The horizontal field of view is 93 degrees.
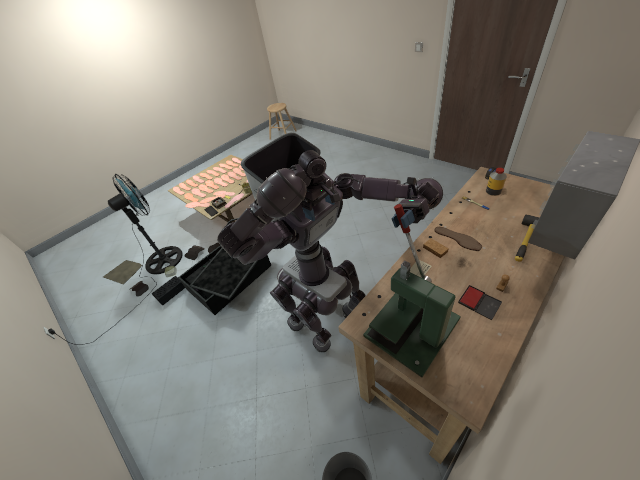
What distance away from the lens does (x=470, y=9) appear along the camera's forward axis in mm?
2642

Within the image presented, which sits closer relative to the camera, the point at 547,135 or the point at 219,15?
the point at 547,135

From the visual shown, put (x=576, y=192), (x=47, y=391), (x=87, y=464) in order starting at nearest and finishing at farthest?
(x=576, y=192), (x=87, y=464), (x=47, y=391)

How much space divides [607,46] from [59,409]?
422.2 cm

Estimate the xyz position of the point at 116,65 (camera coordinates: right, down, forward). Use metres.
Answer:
(-2.234, -1.916, 3.355)

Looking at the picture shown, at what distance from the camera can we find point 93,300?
9.442 ft

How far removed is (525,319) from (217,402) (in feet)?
6.207

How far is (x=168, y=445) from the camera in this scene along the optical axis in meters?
1.911

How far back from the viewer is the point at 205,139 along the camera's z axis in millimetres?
4441

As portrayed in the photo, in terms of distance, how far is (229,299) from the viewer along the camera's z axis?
2399 millimetres

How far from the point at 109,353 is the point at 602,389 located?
3.000m

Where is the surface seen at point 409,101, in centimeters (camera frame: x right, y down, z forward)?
(103.2, -159.7, 352.4)

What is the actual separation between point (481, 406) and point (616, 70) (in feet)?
9.006

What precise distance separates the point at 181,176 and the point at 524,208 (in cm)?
414.4

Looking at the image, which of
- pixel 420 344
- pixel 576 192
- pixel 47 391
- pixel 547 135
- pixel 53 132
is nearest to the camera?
pixel 576 192

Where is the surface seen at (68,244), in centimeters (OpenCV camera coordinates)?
(-293.5, 5.3, 356.6)

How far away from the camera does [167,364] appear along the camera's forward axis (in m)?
2.304

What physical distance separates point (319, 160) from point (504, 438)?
82.1 cm

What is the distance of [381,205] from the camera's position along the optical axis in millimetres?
3275

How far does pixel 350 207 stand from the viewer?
3.324 meters

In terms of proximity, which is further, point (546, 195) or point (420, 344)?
point (546, 195)

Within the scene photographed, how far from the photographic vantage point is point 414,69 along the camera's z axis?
10.724ft

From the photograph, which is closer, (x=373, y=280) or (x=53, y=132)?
(x=373, y=280)
